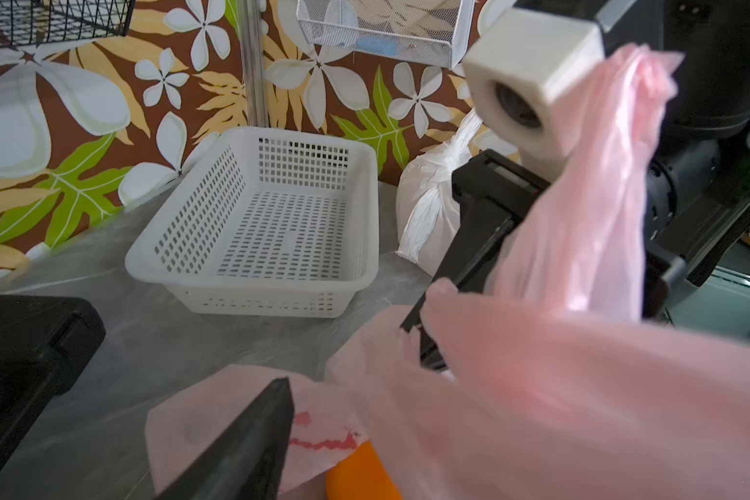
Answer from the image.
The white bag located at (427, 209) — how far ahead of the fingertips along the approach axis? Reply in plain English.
The remaining forward travel before the fingers are even with the white bag located at (427, 209) is 36.2 cm.
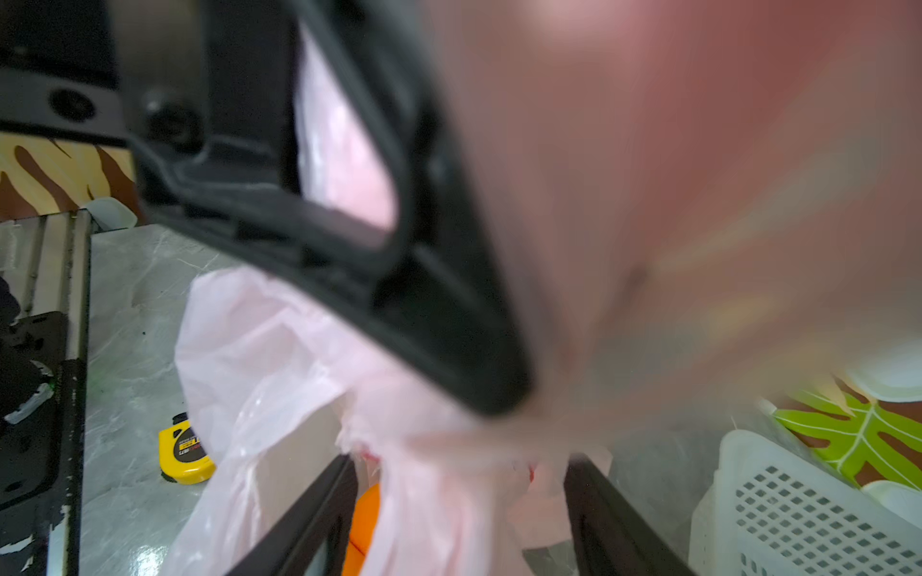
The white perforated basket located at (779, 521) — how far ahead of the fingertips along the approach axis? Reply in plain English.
The remaining forward travel before the fingers are even with the white perforated basket located at (779, 521) is 12.7 cm.
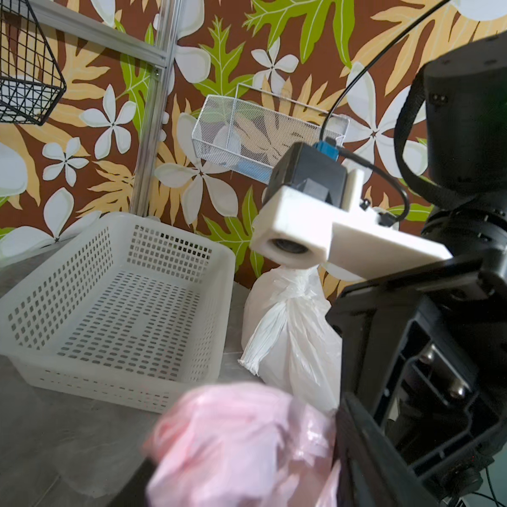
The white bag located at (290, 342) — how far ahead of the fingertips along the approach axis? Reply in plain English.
The remaining forward travel before the fingers are even with the white bag located at (290, 342) is 28.4 cm.
